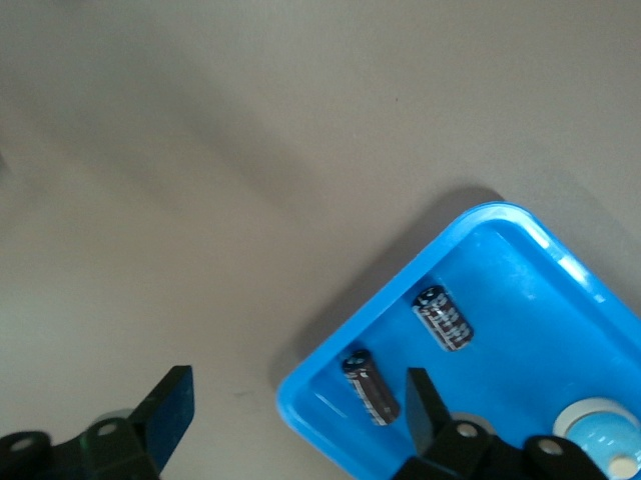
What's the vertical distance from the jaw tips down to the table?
approximately 0.169 m
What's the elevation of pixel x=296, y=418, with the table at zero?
approximately 0.032 m
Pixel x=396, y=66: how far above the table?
approximately 0.000 m
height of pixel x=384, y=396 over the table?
approximately 0.028 m
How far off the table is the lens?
approximately 0.306 m
